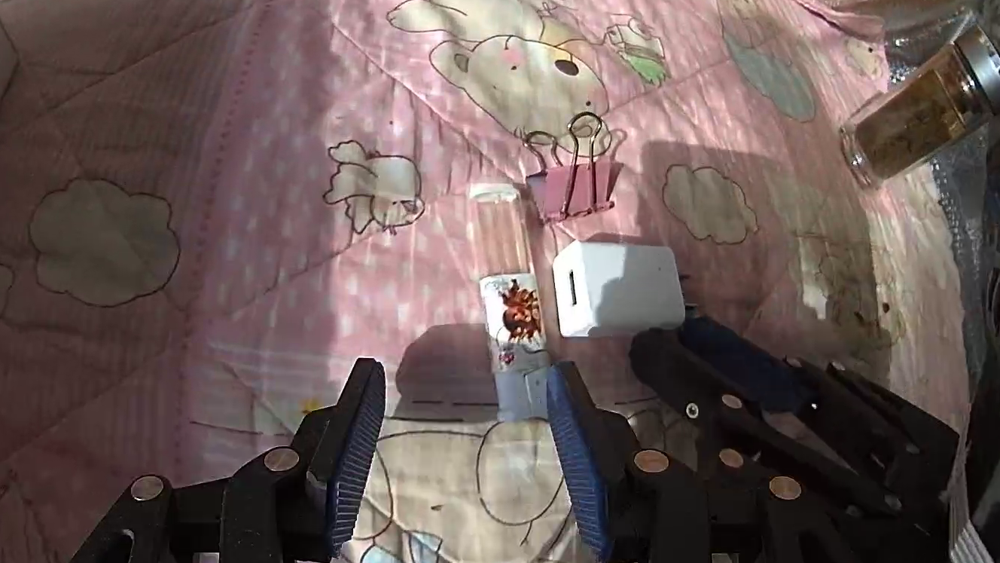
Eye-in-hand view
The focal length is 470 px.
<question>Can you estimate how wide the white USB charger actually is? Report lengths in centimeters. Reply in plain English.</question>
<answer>I'd say 3.2 centimeters.</answer>
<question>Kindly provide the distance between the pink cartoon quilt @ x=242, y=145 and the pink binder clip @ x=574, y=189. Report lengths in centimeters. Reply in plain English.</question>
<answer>That's roughly 12.3 centimeters.</answer>
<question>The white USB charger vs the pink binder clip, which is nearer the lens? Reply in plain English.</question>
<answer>I'd say the white USB charger.</answer>
